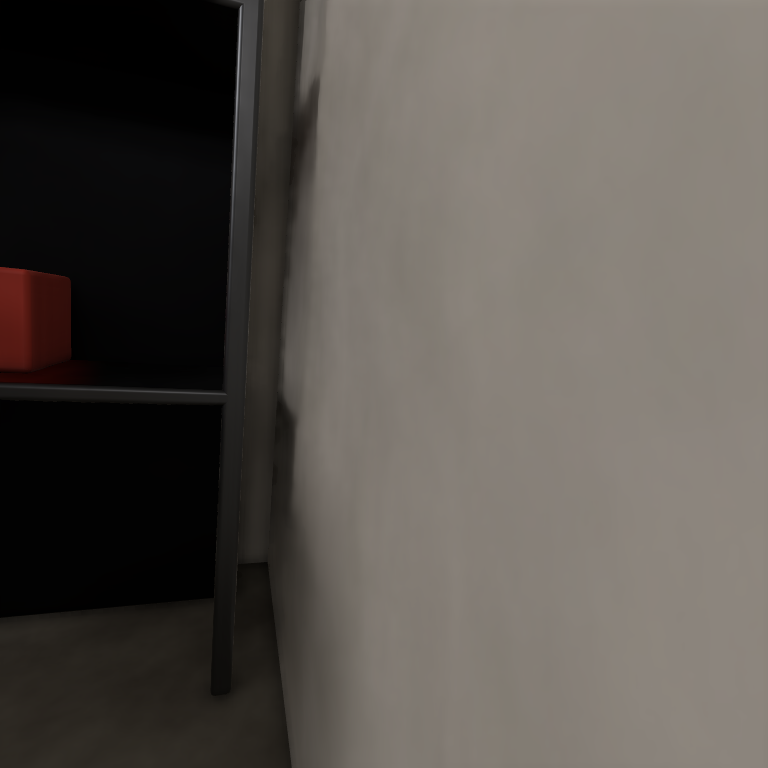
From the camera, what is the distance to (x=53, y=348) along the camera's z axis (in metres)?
0.91

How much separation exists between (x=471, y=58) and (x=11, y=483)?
4.078 feet

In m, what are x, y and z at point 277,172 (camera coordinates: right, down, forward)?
(-0.289, -0.574, 1.257)

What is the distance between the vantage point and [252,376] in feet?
4.34

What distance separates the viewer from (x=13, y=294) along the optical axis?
2.576 ft

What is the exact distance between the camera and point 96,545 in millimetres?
1111

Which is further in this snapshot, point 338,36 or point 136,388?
point 136,388

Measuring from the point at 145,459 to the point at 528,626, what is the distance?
1.12m

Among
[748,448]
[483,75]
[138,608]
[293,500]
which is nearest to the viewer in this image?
[748,448]

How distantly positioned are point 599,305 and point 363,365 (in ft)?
1.02

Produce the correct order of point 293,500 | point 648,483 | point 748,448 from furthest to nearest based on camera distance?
point 293,500
point 648,483
point 748,448

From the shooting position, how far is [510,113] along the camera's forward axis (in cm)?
22.2

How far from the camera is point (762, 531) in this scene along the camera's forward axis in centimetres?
11.0

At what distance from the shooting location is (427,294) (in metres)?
0.31

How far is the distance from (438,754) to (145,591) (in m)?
1.14

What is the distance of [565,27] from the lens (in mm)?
186

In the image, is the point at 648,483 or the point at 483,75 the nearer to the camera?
the point at 648,483

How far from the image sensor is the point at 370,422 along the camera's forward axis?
42.6 centimetres

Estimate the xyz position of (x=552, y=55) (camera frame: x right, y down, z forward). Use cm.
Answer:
(7.0, -13.7, 19.4)

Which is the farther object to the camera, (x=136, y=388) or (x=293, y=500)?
(x=293, y=500)

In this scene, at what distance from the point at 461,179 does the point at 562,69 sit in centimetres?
8.7

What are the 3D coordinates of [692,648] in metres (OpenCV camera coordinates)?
(0.083, 0.071, 0.125)

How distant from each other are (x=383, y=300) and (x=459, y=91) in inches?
6.65
